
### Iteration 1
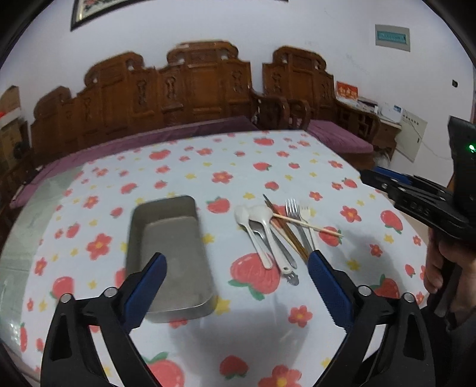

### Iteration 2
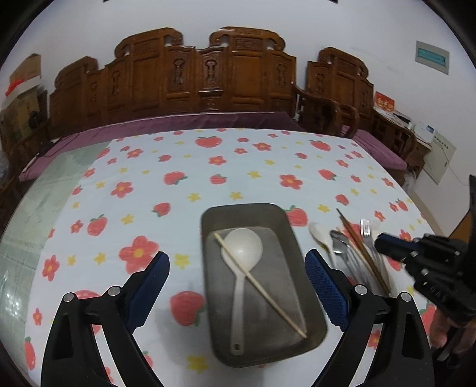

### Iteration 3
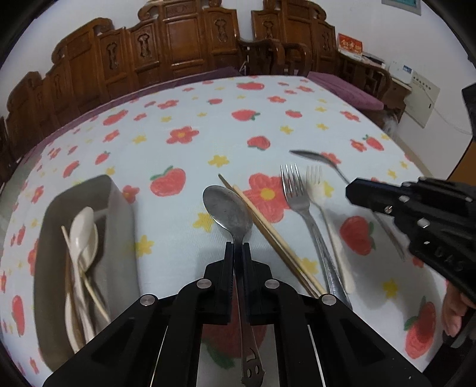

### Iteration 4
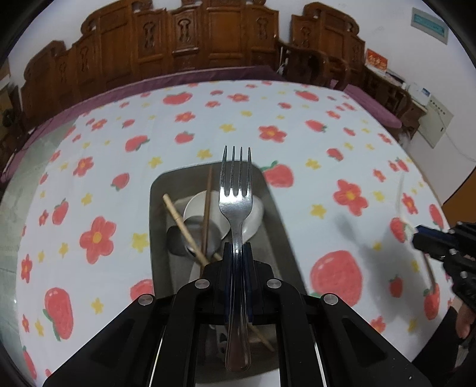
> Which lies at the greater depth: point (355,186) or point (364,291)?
point (355,186)
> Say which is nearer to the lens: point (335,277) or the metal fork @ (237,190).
the metal fork @ (237,190)
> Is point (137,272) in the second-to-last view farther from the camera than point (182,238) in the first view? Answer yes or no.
no
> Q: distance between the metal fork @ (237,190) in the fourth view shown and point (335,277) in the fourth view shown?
160 mm
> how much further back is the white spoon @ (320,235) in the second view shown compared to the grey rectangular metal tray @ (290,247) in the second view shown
47 mm
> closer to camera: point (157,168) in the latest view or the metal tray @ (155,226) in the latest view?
the metal tray @ (155,226) in the latest view
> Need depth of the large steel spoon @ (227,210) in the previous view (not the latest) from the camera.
161 mm
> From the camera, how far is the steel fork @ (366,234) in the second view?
299 mm
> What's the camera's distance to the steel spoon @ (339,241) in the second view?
276 mm
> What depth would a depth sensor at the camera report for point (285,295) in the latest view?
71 mm
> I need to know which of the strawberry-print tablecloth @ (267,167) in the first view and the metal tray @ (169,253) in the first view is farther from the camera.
the strawberry-print tablecloth
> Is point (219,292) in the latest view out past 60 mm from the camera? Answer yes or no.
yes
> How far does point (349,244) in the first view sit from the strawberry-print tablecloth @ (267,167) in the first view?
308 mm
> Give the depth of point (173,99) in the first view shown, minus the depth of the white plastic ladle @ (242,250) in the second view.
853 mm
